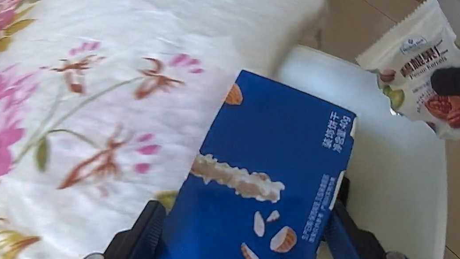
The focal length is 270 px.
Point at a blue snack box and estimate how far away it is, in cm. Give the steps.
Pixel: (244, 226)
Opposite edges: (192, 164), (327, 218)
Size in pixels = sqrt((327 - 192)^2 + (218 - 164)^2) = 145 px
Actual size: about 5.7 cm
Distance = focal length * actual size / size in pixels = 270 * 5.7 / 145 = 10.6 cm
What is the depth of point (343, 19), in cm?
71.0
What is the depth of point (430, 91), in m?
0.16
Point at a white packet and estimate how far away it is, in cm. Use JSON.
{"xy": [418, 46], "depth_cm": 14.7}
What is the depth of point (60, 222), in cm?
12.2
